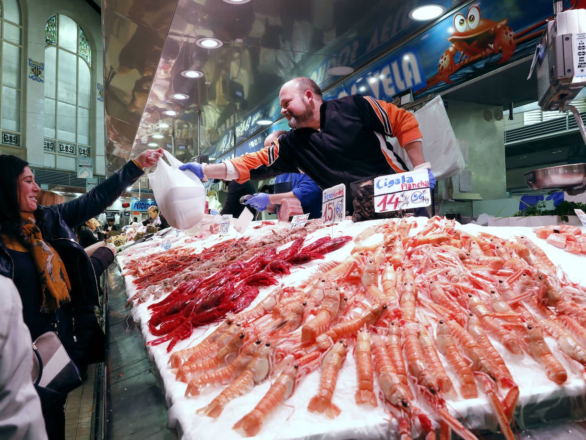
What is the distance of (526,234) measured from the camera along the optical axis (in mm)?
2159

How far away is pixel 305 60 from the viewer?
4.99 m

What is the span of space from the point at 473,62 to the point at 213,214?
12.6ft

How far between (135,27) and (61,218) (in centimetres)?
174

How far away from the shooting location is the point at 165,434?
93 centimetres

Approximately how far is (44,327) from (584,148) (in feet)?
30.2

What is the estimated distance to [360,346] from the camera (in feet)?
3.50

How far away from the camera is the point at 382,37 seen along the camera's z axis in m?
4.42

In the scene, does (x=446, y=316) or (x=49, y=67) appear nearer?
(x=446, y=316)

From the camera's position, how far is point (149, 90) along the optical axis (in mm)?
4934

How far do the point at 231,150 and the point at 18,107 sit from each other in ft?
40.1

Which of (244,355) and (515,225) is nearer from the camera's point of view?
(244,355)

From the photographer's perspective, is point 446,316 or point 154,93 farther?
point 154,93

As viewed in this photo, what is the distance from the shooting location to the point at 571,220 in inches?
96.4

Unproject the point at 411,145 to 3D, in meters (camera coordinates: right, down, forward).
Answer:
(1.00, -0.63, 3.00)

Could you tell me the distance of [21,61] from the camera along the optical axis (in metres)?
15.1

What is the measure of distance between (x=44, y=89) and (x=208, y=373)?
817 inches

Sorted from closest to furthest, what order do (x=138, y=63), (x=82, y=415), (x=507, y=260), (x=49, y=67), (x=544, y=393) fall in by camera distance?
(x=544, y=393) < (x=507, y=260) < (x=82, y=415) < (x=138, y=63) < (x=49, y=67)

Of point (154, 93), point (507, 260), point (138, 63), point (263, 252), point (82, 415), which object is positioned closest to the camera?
point (507, 260)

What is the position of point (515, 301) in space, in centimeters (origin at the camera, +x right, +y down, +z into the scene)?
(79, 29, 126)

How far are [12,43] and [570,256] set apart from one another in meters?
19.5

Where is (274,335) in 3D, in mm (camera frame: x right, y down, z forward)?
(-62, 389, 1204)

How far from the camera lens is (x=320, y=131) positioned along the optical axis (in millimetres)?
3360
